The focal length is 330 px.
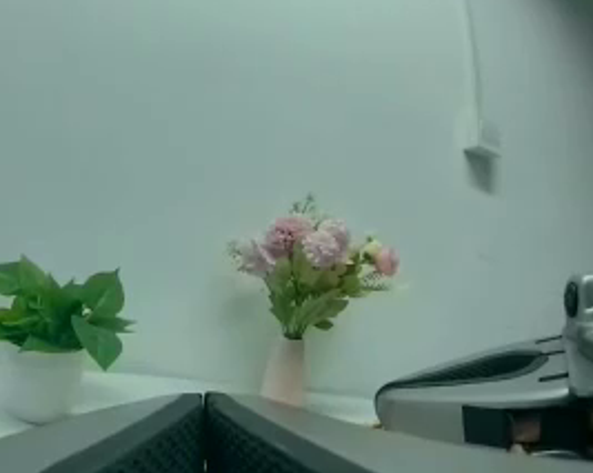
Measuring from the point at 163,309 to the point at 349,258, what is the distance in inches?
12.45

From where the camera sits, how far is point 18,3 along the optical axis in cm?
43.1

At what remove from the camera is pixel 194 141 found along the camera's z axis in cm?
55.5

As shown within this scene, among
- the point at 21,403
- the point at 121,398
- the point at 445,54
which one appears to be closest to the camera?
the point at 21,403

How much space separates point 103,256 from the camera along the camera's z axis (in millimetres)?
496

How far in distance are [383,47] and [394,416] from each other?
0.769m

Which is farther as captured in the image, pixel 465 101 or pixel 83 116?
pixel 465 101

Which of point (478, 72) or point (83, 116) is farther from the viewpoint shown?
point (478, 72)

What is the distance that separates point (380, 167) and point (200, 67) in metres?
0.403

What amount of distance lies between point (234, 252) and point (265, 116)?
257 millimetres

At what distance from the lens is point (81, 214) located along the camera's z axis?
483mm

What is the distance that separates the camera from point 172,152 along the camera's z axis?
54.1cm

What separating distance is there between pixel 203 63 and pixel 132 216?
314 millimetres

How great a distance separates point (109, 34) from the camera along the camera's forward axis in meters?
0.500

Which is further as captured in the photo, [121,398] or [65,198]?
[65,198]

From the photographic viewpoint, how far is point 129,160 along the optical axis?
51.4cm

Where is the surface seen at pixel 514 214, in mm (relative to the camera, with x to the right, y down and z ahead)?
(581, -56, 870)

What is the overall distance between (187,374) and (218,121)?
0.458 meters

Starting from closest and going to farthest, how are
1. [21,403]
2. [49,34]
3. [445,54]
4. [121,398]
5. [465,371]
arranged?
1. [465,371]
2. [21,403]
3. [121,398]
4. [49,34]
5. [445,54]

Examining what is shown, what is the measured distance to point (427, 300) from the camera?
73.7 cm

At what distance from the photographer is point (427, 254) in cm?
73.9

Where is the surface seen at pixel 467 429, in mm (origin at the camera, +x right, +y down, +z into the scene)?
(78, 82, 135)

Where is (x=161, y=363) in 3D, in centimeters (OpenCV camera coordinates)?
(-22.6, 22.4, 52.7)
